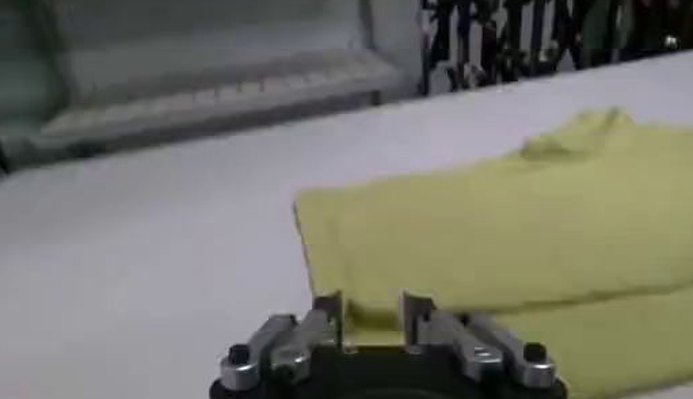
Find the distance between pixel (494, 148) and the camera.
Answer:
0.536 m
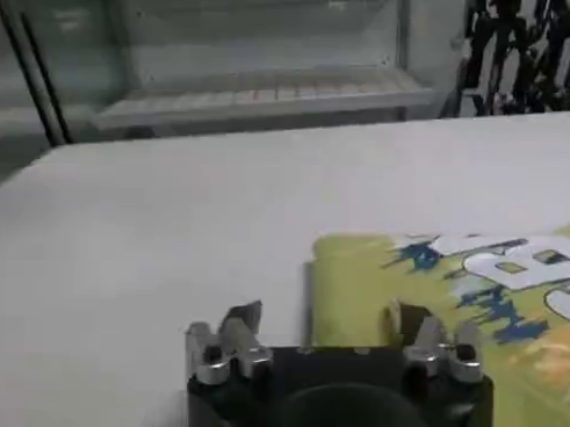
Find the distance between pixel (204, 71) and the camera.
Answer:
1.326 m
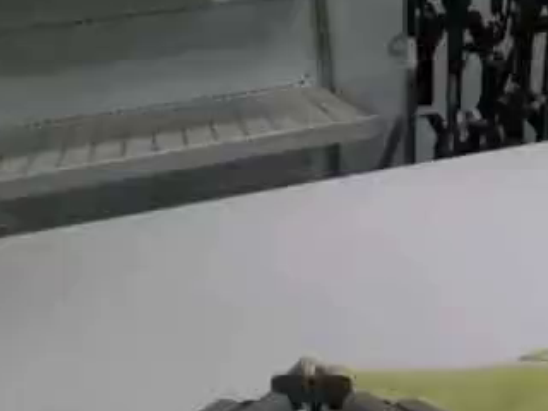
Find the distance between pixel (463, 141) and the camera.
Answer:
1.240 m
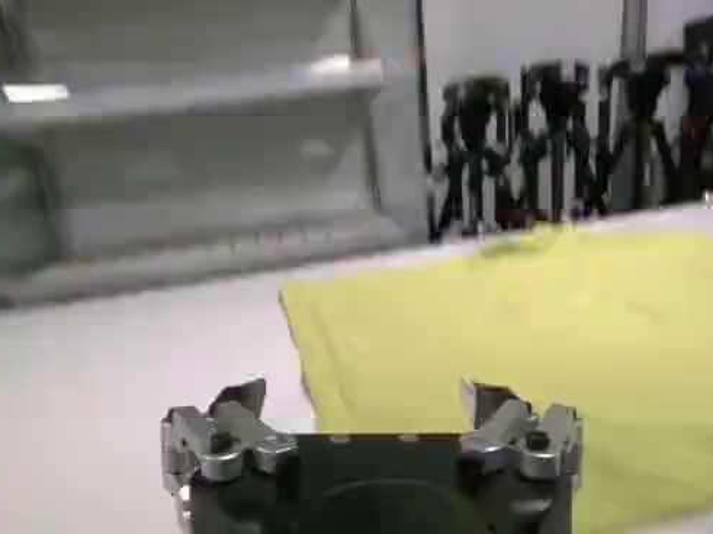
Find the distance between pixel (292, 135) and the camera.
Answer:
1.081 m
